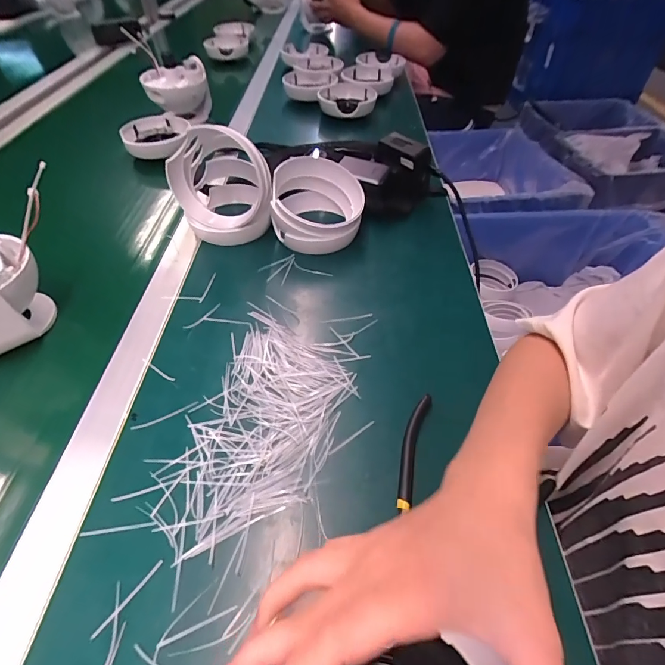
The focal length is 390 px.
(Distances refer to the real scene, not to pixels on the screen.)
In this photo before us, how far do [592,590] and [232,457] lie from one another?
261 millimetres

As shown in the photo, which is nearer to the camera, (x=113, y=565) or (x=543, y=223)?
(x=113, y=565)

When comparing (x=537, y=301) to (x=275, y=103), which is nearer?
(x=275, y=103)

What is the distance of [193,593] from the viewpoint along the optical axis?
25.5 cm

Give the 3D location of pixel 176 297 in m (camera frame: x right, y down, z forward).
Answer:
(-0.179, -0.040, 0.443)

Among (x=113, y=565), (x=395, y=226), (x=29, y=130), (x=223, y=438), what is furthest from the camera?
(x=29, y=130)

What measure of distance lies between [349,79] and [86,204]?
0.833 meters

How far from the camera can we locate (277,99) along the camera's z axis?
0.832 metres

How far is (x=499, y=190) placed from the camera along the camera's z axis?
53.93 inches

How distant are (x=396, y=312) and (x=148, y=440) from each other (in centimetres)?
27.0

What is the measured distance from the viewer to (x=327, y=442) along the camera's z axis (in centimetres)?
32.5

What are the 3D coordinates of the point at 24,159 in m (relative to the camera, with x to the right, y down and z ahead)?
(-0.800, -0.450, 1.005)

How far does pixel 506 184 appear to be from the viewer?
135.8 cm

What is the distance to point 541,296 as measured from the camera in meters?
0.972

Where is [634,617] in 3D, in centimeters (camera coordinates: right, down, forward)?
(15.6, 14.6, 19.9)

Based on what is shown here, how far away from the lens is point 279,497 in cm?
29.7

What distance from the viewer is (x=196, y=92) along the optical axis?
75.2cm

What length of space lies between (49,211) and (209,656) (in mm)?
1280

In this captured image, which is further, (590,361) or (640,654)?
(590,361)

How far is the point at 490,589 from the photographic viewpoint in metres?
0.157

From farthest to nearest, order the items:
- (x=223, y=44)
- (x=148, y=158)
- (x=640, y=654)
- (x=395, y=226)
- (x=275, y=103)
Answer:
(x=223, y=44) > (x=275, y=103) > (x=148, y=158) > (x=395, y=226) > (x=640, y=654)

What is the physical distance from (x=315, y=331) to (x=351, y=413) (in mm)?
103

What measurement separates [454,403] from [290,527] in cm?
17.1
